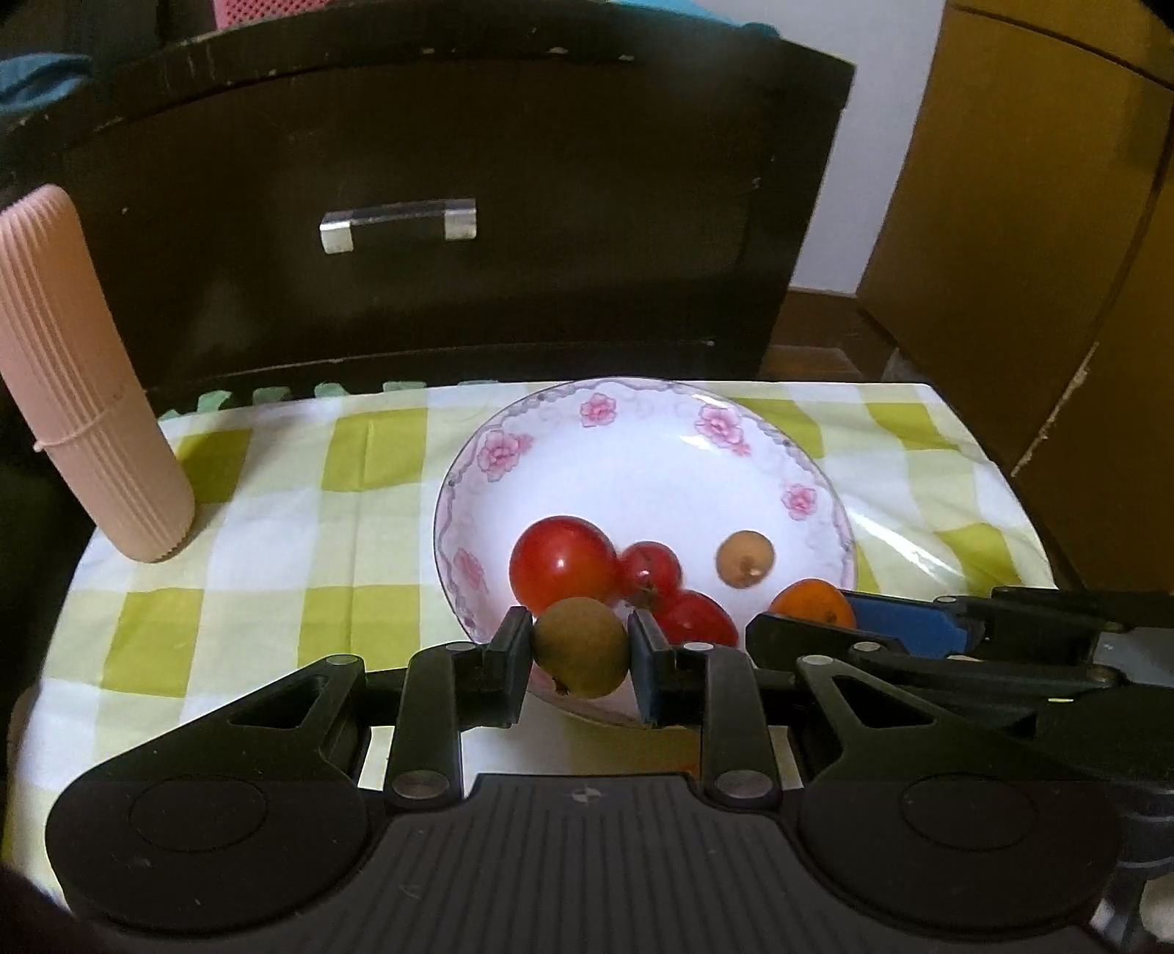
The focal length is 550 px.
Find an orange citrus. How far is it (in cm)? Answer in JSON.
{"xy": [811, 602], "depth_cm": 16.6}
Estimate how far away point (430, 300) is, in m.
0.33
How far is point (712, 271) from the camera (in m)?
0.36
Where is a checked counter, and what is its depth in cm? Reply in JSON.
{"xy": [257, 573], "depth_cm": 22.8}
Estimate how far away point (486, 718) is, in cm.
10.8
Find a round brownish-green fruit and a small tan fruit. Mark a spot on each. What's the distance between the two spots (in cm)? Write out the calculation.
Round brownish-green fruit: pixel (582, 646), depth ≈ 14.0 cm
Small tan fruit: pixel (745, 558), depth ≈ 22.9 cm
Gap across the image ≈ 7.1 cm
Depth gap = 22.9 - 14.0 = 8.9 cm
Total distance = sqrt(gap across the image^2 + depth gap^2) = sqrt(7.1^2 + 8.9^2) = 11.4 cm
